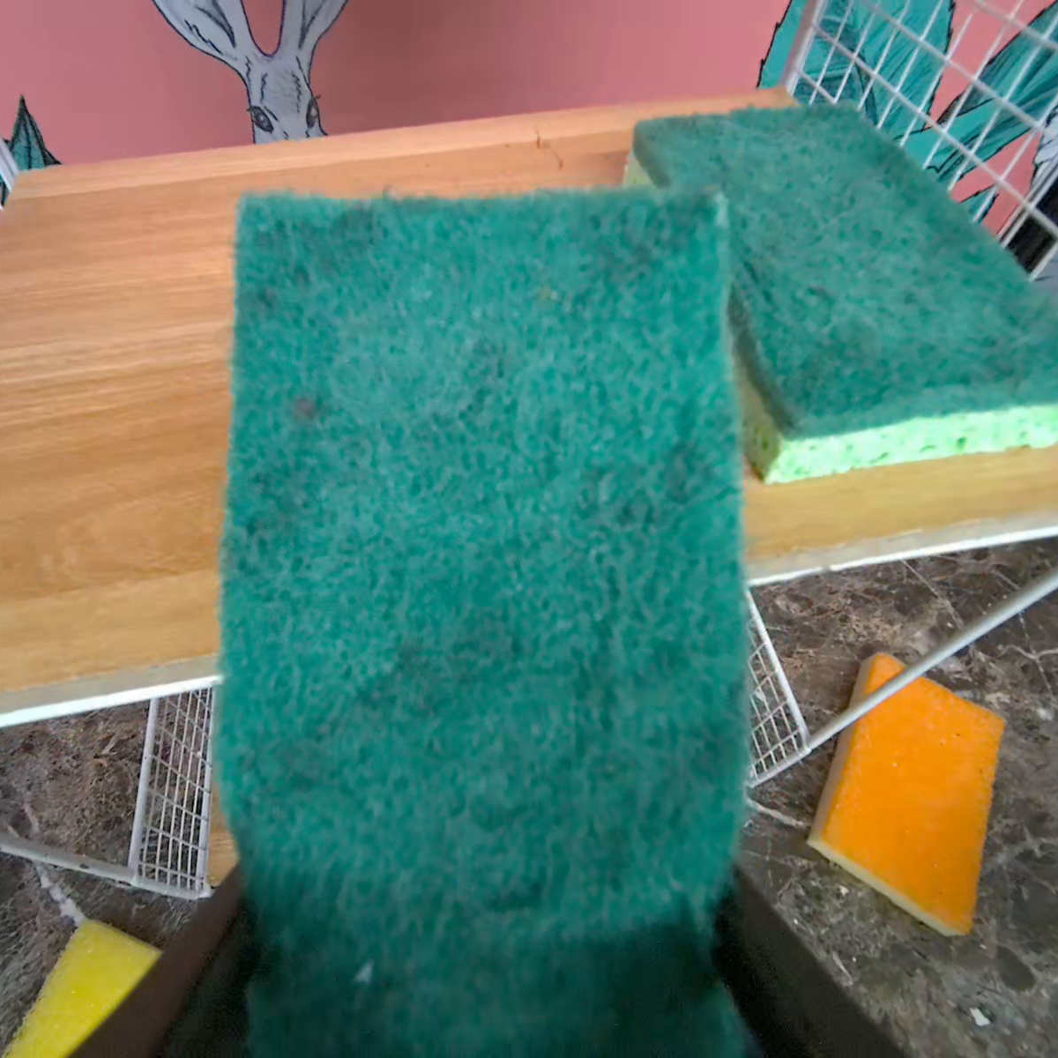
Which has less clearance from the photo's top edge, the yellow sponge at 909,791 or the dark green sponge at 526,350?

The dark green sponge

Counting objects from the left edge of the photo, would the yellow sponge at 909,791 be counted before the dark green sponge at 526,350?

No

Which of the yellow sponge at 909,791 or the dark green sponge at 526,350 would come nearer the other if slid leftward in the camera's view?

The yellow sponge

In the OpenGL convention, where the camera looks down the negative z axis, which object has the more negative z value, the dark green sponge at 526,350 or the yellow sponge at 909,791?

The yellow sponge

